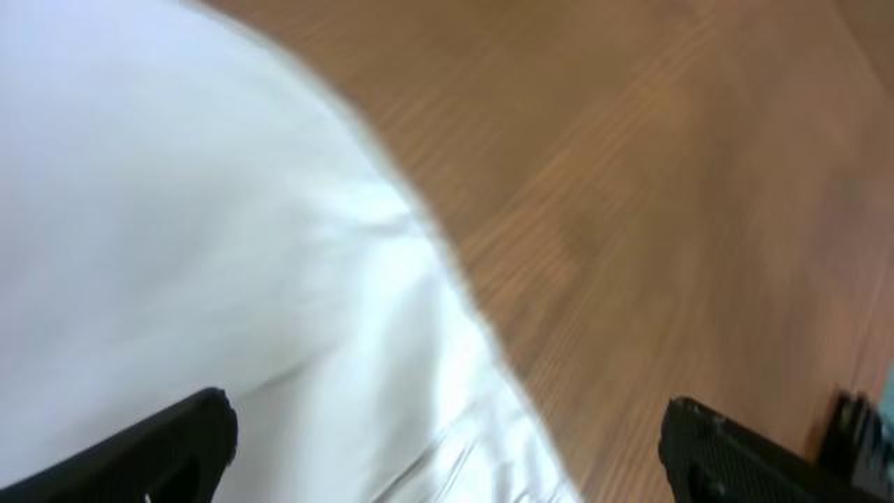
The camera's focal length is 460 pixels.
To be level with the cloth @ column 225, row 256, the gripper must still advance 5.1 in.
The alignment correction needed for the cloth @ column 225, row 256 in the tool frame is 4.3 in to the left and 1.1 in down.
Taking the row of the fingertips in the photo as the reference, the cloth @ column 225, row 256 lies above it.
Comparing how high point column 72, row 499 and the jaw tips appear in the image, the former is lower.
